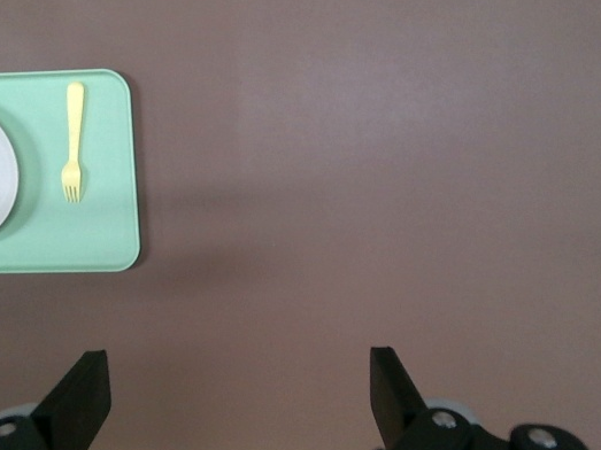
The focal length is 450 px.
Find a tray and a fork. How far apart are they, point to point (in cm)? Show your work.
Tray: pixel (51, 234), depth ~ 59.7 cm
Fork: pixel (71, 171), depth ~ 58.2 cm
Gap across the image ~ 9.1 cm
Depth gap = 59.7 - 58.2 = 1.5 cm
Total distance = sqrt(gap across the image**2 + depth gap**2) = sqrt(9.1**2 + 1.5**2) = 9.2 cm
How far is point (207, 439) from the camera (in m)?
0.624
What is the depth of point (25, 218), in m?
0.595
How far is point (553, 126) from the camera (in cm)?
55.2
